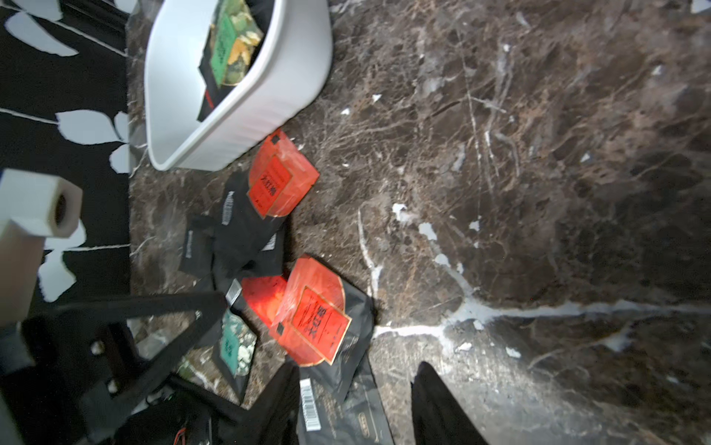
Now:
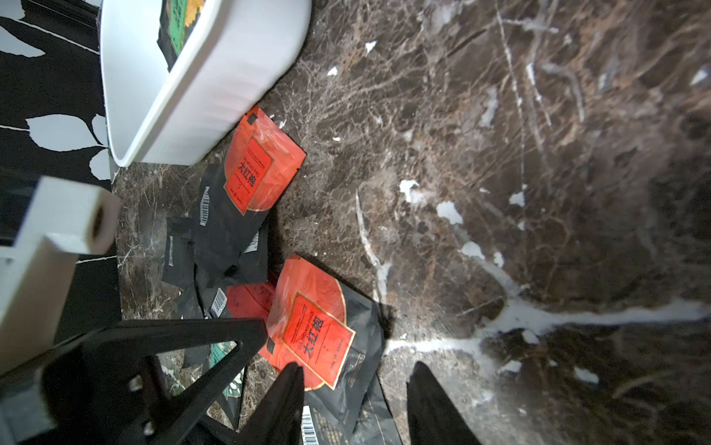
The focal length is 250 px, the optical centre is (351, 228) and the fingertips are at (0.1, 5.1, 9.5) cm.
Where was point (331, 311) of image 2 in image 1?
[333, 302]
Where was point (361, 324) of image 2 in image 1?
[356, 313]
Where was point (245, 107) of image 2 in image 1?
[270, 129]
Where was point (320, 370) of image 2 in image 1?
[321, 348]
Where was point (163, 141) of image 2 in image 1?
[200, 151]
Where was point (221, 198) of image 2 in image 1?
[244, 203]
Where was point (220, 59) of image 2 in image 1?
[258, 97]
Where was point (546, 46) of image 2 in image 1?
[498, 121]
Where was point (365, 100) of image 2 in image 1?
[370, 138]
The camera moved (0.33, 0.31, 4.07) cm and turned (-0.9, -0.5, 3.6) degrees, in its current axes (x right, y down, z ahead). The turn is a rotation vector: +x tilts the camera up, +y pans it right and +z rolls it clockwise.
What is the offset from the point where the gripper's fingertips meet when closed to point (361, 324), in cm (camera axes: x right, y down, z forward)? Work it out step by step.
Same point in image 1: (356, 313)
Lens distortion: small
With the camera's turn undone = (356, 313) rotated by (0.9, 0.5, -3.6) degrees = (363, 308)
Shift in y = 308 - 324 = -16 px
Pixels from centre = 308 - 228 = 80 px
Depth = (focal length * move down - pixels from centre * move ahead) / shift = (250 * 0.31 - 80 * 4.07) / (-16) = (77.5 - 325.6) / (-16) = -248.1 / (-16) = 15.5 cm
Right of the camera ~ 0.6 cm
Down from the camera ~ 5.6 cm
Offset = (right, down, depth) - fingertips = (0.6, 5.6, 15.5) - (0.1, 5.1, 9.5) = (0.5, 0.5, 6.0) cm
Between the fingers? no
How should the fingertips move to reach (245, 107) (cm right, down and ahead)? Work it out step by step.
Same point in image 1: (270, 129)
Lens distortion: small
With the camera's turn undone = (270, 129) rotated by (0.9, 0.5, -3.6) degrees = (266, 130)
Shift in y = 130 - 107 = 23 px
Pixels from centre = 130 - 228 = -98 px
Depth = (focal length * move down - pixels from centre * move ahead) / shift = (250 * 0.31 - (-98) * 4.07) / 23 = (77.5 - (-398.86)) / 23 = 476.36 / 23 = 20.7 cm
Right of the camera ~ -8.8 cm
Down from the camera ~ -9.4 cm
Offset = (right, down, depth) - fingertips = (-8.8, -9.4, 20.7) - (0.1, 5.1, 9.5) = (-8.9, -14.5, 11.2) cm
Between the fingers? no
